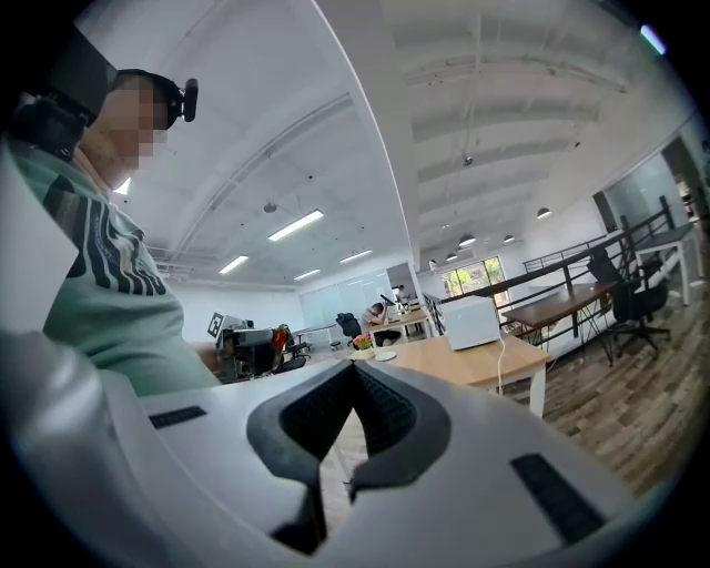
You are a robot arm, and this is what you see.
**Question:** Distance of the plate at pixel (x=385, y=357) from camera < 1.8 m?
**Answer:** yes

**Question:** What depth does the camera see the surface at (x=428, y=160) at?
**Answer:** 2.93 m

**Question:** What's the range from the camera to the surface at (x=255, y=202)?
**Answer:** 2.94 m

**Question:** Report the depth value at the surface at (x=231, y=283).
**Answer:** 4.50 m

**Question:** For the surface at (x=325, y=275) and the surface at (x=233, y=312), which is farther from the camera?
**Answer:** the surface at (x=325, y=275)

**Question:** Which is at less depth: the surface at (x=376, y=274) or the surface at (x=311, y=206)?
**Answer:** the surface at (x=311, y=206)

